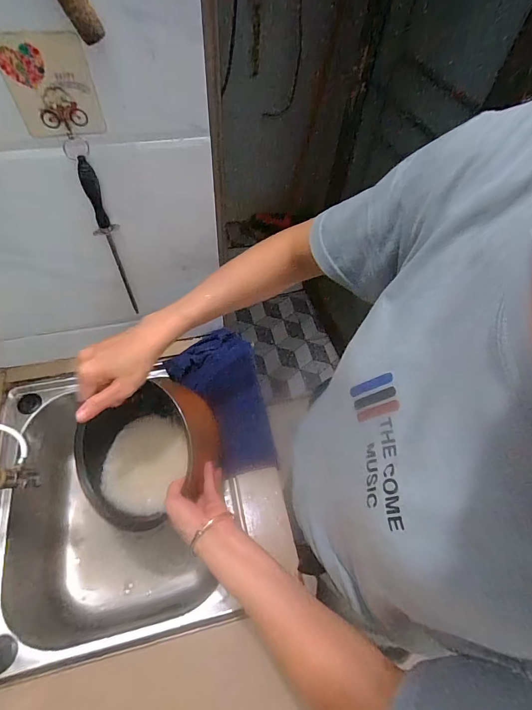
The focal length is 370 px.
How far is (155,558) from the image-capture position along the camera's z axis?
0.698 m

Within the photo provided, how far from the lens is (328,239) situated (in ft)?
1.290

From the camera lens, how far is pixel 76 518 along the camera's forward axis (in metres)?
0.705

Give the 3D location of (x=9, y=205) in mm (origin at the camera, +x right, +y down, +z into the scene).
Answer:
(-301, -175, 430)

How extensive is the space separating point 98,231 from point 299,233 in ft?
0.839

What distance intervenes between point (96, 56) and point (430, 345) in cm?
38.8

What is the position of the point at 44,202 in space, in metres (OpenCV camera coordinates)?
(-0.263, -0.181, 0.434)

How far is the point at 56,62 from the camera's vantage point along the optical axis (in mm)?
334

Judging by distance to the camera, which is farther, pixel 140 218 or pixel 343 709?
pixel 140 218

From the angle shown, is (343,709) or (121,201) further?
(121,201)

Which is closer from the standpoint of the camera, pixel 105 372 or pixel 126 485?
pixel 105 372

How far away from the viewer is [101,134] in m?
0.391

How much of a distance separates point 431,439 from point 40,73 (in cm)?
45.4

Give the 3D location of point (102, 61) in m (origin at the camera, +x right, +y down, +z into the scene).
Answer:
(-0.152, -0.274, 0.341)

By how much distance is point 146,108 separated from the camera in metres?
0.386

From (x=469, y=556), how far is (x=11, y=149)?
0.524 metres

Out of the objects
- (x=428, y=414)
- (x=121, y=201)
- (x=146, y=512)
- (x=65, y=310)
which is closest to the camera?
(x=428, y=414)

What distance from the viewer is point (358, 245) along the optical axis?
1.187 ft

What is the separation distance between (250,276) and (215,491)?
0.285m

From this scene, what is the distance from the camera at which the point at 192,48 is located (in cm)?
35.3

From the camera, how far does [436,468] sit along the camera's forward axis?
0.224m

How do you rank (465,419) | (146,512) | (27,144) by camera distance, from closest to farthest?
(465,419) < (27,144) < (146,512)

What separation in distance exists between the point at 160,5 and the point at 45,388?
0.592 meters
